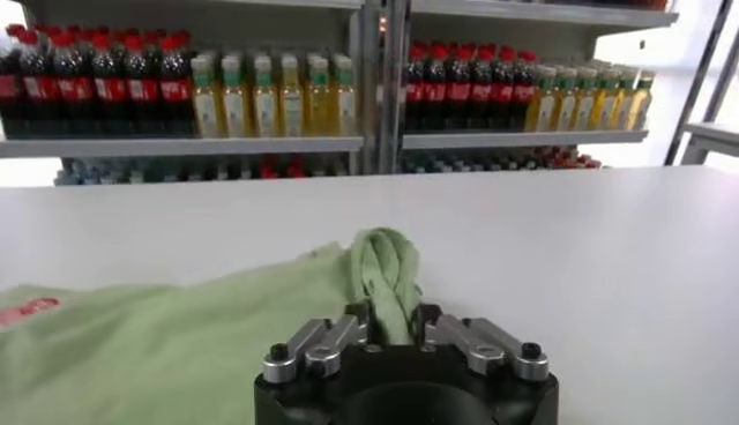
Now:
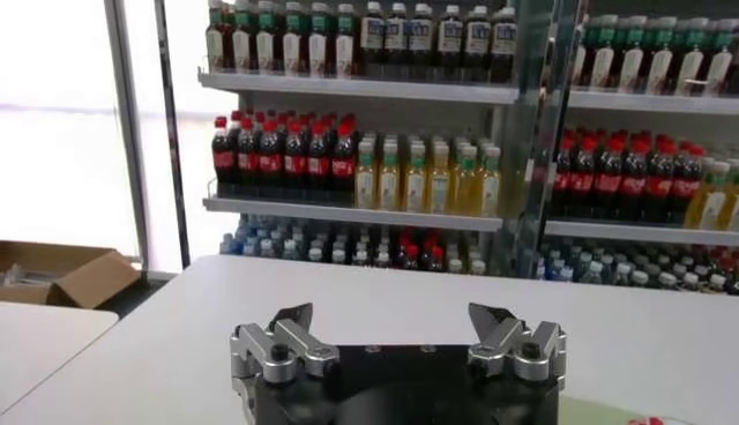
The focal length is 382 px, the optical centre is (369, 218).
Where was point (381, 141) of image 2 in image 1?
[219, 57]
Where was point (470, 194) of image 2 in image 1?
[327, 113]
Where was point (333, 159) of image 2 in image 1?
[160, 81]
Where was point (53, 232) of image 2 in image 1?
out of view
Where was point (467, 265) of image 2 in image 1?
hidden
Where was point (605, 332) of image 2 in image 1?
[439, 211]
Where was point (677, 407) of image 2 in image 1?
[495, 263]
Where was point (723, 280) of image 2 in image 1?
hidden
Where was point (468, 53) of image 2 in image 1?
out of view
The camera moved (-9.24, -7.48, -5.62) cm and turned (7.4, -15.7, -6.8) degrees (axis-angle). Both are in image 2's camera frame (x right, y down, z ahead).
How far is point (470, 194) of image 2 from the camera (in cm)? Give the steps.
Match in image 1: (327, 113)
Lens distortion: small
Corrected for the turn = (327, 113) rotated by (-7.4, 15.7, 6.8) degrees = (442, 166)
Disparity in x = 442 - 470 = -28 px
Pixels from centre = 442 - 369 = 73 px
Depth = (focal length * move right - pixels from centre * move ahead) / disparity = (382 * (-9.24) - 73 * (-5.62)) / (-28) = (-3529.68 - (-410.26)) / (-28) = -3119.42 / (-28) = 111.4 cm
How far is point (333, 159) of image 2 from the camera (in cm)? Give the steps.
Match in image 1: (160, 81)
Lens distortion: small
Corrected for the turn = (160, 81) rotated by (-7.4, 15.7, 6.8) degrees = (298, 130)
Disparity in x = 298 - 333 = -35 px
Pixels from centre = 298 - 369 = -71 px
Depth = (focal length * move right - pixels from centre * move ahead) / disparity = (382 * (-9.24) - (-71) * (-5.62)) / (-35) = (-3529.68 - 399.02) / (-35) = -3928.7 / (-35) = 112.2 cm
